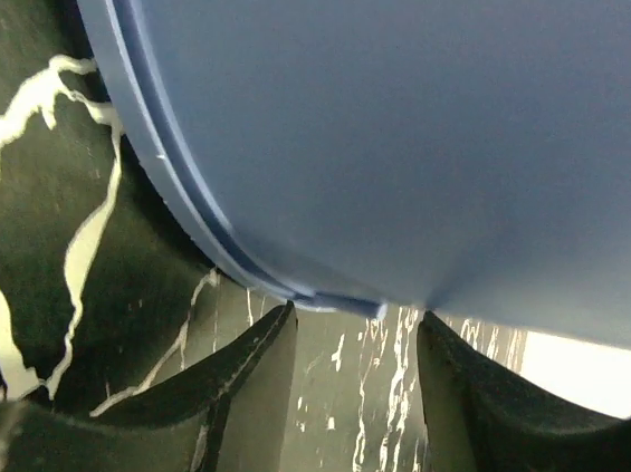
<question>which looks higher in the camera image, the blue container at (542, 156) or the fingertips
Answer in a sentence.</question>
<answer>In the camera image, the blue container at (542, 156) appears higher than the fingertips.</answer>
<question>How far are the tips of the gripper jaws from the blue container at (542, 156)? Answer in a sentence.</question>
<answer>The Euclidean distance from the gripper fingertips to the blue container at (542, 156) is 3.4 in.</answer>
